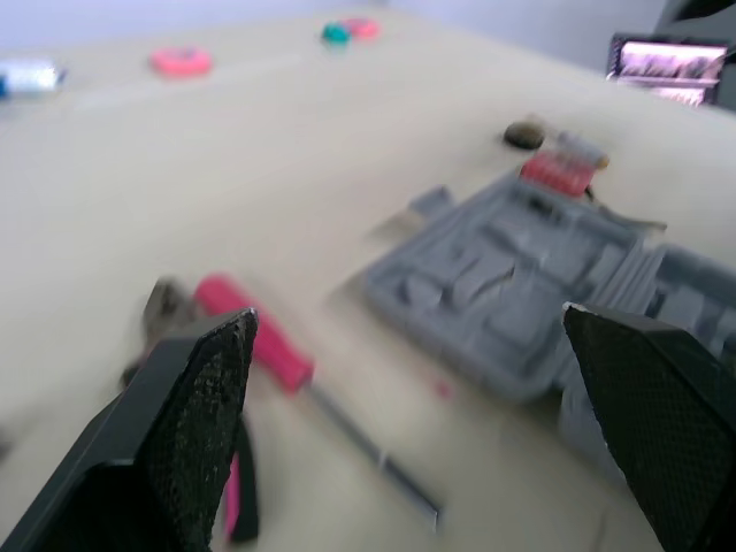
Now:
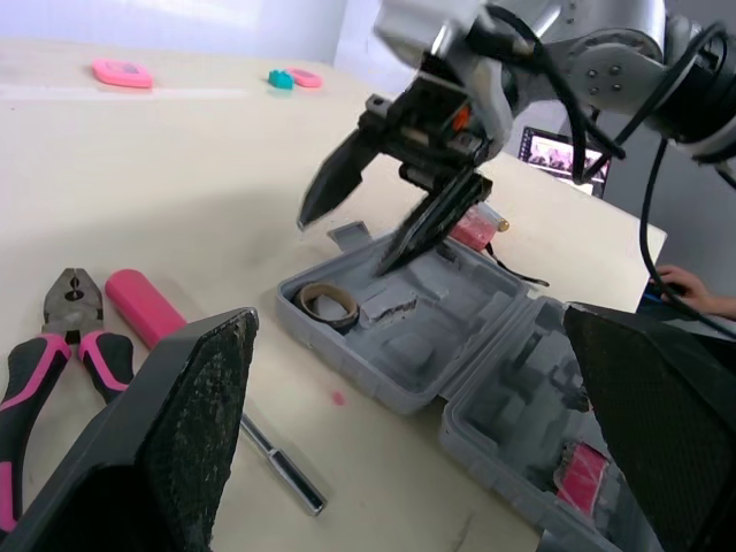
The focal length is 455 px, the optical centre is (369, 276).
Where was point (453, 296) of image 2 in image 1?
[555, 257]
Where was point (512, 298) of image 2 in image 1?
[626, 250]
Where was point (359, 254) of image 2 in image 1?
[446, 223]
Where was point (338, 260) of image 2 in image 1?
[424, 234]
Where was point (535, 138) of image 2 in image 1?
[628, 45]
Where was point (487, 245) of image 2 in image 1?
[586, 189]
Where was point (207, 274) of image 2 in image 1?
[291, 265]
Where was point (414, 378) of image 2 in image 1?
[522, 360]
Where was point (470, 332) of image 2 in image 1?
[581, 299]
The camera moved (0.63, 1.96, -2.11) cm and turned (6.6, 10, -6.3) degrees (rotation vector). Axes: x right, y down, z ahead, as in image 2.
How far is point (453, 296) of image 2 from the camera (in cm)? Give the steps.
Match in image 1: (555, 257)
Lens distortion: small
With the camera's turn undone = (555, 257) rotated by (-6.6, -10, 6.3) degrees = (466, 324)
Parallax in y = 324 − 296 = 28 px
Pixels from centre = 324 − 276 = 48 px
Depth = (focal length × move down − pixels from centre × move ahead) ÷ parallax = (455 × 1.96 − 48 × (-2.11)) ÷ 28 = (891.8 − (-101.28)) ÷ 28 = 993.08 ÷ 28 = 35.5 cm
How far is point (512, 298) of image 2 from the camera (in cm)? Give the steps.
Match in image 1: (626, 250)
Lens distortion: small
With the camera's turn undone = (626, 250) rotated by (-6.6, -10, 6.3) degrees = (529, 325)
Parallax in y = 325 − 298 = 27 px
Pixels from centre = 325 − 276 = 49 px
Depth = (focal length × move down − pixels from centre × move ahead) ÷ parallax = (455 × 1.96 − 49 × (-2.11)) ÷ 27 = (891.8 − (-103.39)) ÷ 27 = 995.19 ÷ 27 = 36.9 cm
